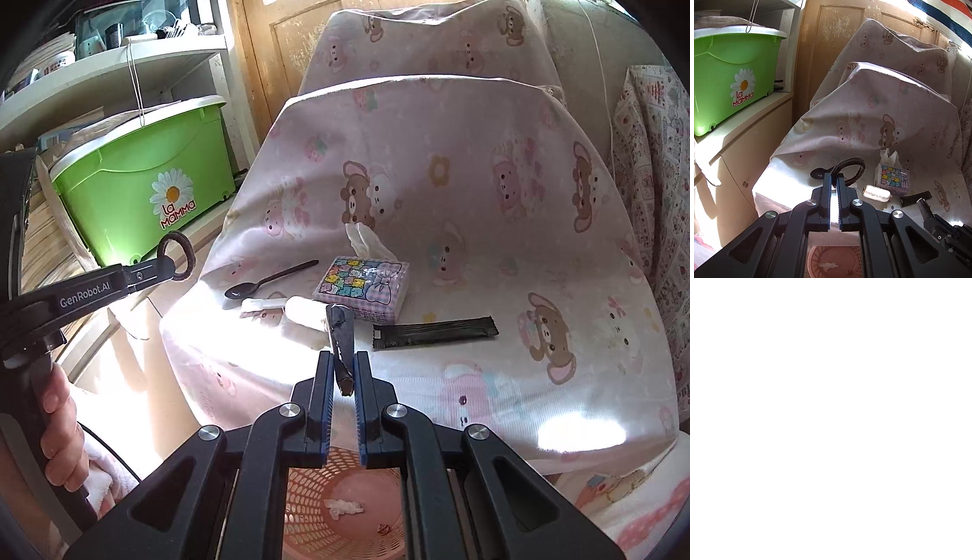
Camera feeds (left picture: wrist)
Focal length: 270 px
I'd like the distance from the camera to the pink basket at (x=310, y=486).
39.7 cm
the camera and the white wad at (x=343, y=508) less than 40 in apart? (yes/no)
yes
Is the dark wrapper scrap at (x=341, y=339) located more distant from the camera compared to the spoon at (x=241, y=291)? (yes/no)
no
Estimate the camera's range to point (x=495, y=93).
17.3 cm
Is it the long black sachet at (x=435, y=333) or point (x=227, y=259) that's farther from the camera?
point (x=227, y=259)
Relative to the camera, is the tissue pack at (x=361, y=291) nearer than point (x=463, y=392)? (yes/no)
no
